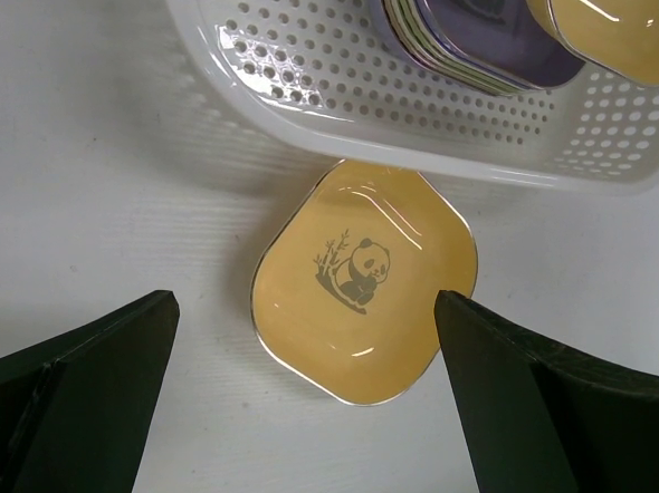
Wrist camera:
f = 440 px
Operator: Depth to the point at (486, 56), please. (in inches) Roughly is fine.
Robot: The depth is 10 in.
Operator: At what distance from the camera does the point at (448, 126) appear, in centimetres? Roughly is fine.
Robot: The camera is 31 cm from the point at (448, 126).
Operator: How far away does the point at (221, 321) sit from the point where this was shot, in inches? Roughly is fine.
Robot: It's about 10 in away.
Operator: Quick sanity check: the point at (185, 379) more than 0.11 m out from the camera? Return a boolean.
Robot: true
